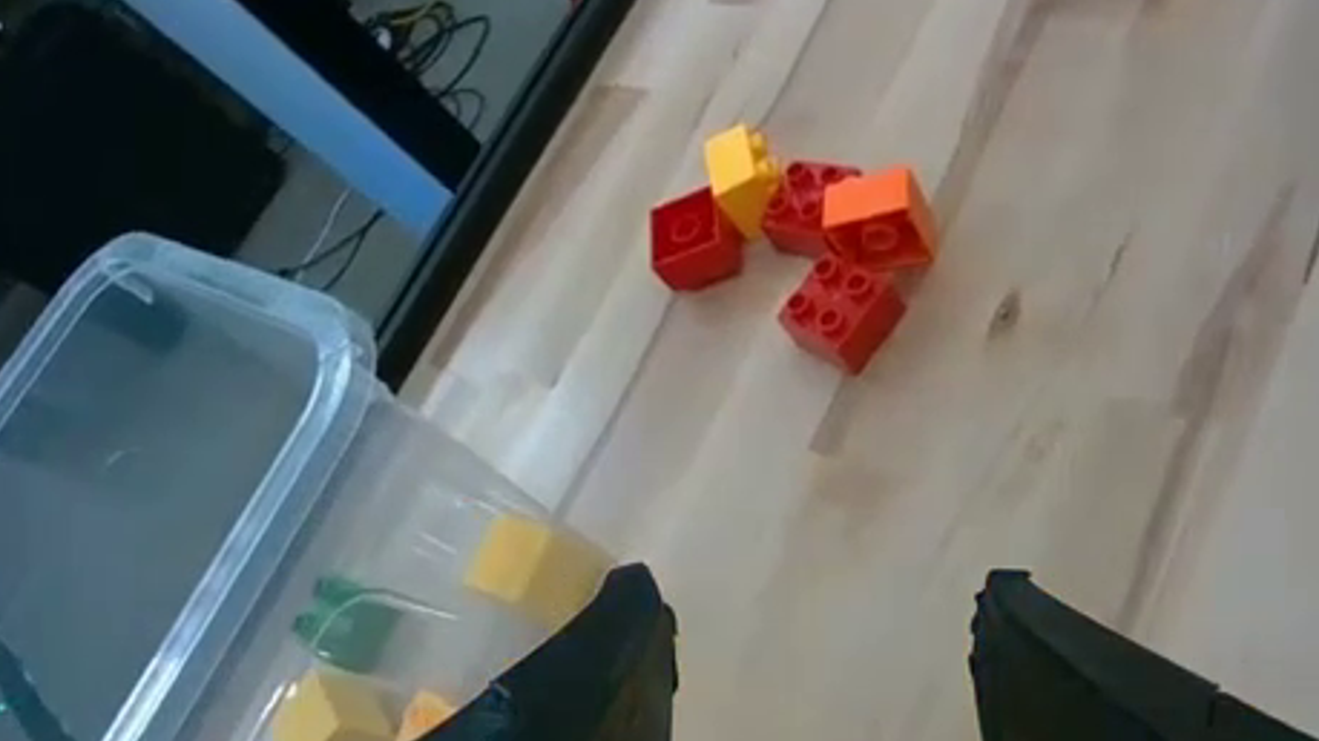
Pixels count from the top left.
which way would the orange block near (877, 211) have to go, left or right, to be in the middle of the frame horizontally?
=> Left.
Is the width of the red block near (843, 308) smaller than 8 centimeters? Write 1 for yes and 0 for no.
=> 1
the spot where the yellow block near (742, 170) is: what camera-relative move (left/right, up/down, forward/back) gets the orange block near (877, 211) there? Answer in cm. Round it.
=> 5 centimeters left, 3 centimeters up, 4 centimeters forward.
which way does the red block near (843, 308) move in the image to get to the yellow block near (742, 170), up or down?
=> Up.
